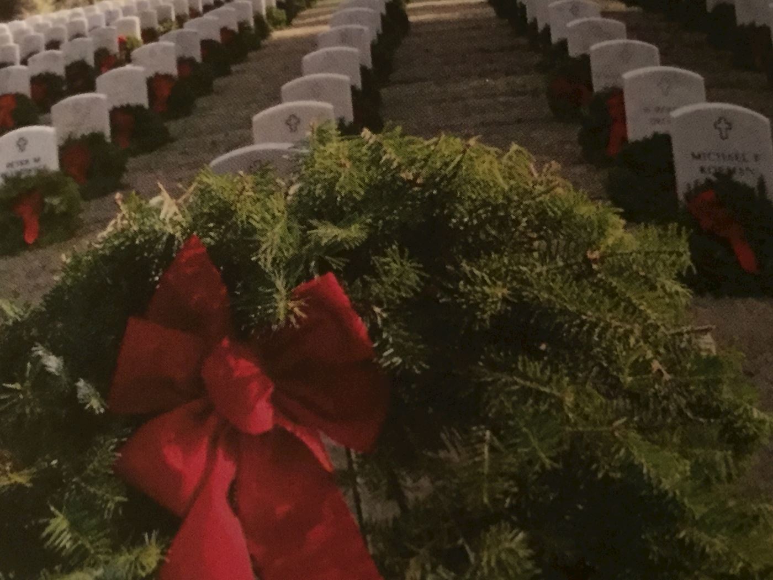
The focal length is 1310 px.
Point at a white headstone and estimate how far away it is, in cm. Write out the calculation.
Location: (258, 158)
Opposite edges: (210, 164), (305, 152)
Size in the image = √((305 − 210)² + (164 − 152)²) = 96 px
Physical size ≈ 32.6 cm
Distance from the camera = focal length × physical size ÷ size in the image = 1310 × 32.6 ÷ 96 = 444.9 cm
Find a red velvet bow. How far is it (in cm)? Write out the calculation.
Location: (723, 226)
Opposite edges: (697, 195), (758, 270)
Size in the image = √((758 − 697)² + (270 − 195)²) = 97 px
Physical size ≈ 31.8 cm
Distance from the camera = focal length × physical size ÷ size in the image = 1310 × 31.8 ÷ 97 = 429.5 cm
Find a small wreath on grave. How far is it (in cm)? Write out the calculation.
Location: (645, 180)
Opposite edges: (644, 138), (645, 221)
Size in the image = √((645 − 644)² + (221 − 138)²) = 83 px
Physical size ≈ 29.9 cm
Distance from the camera = focal length × physical size ÷ size in the image = 1310 × 29.9 ÷ 83 = 471.9 cm
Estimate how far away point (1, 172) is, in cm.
543.5
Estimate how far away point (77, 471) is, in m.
2.551
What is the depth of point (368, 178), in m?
2.709
